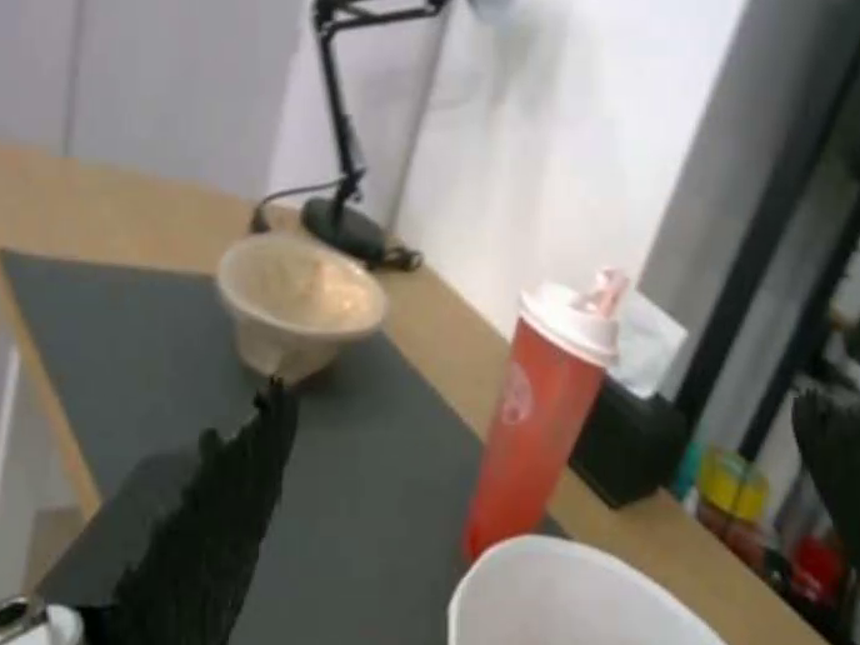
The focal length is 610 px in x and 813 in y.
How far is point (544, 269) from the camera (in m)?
0.997
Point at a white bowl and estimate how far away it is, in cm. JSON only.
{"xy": [300, 299], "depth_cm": 68.9}
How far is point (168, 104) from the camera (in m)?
1.216
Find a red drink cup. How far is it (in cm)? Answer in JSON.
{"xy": [563, 346], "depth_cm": 45.7}
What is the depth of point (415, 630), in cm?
45.5
